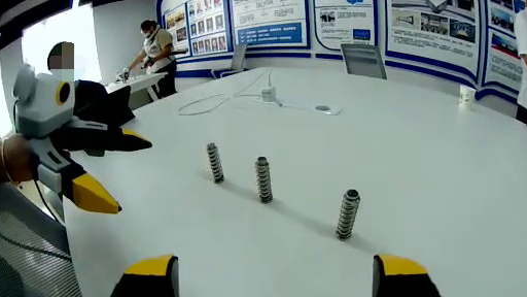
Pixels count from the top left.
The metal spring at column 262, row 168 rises 0.055 m from the table.
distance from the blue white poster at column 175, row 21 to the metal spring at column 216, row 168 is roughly 4.440 m
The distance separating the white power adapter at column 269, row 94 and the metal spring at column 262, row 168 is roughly 0.403 m.
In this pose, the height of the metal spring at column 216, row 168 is 0.054 m.
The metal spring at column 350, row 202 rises 0.057 m from the table.
